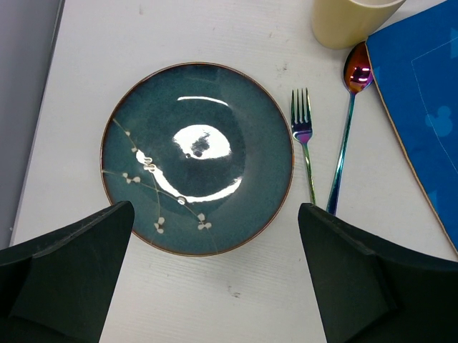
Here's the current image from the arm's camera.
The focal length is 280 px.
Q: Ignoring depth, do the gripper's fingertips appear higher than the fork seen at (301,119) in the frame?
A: no
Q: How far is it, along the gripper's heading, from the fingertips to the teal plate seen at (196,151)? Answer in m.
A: 0.15 m
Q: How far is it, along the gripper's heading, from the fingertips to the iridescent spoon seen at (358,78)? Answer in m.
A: 0.20 m
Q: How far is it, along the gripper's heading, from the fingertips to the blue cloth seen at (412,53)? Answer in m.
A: 0.23 m
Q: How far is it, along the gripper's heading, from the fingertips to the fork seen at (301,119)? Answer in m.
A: 0.18 m
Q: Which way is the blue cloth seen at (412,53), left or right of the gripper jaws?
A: right
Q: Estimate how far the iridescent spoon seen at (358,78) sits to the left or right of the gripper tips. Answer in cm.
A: 15 cm right
